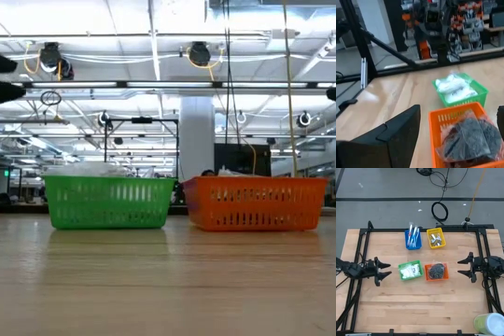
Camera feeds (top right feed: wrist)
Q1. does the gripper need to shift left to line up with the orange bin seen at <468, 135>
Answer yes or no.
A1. no

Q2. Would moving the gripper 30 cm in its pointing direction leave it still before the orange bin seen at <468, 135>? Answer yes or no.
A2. no

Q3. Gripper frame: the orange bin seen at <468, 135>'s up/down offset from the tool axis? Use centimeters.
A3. down 11.7

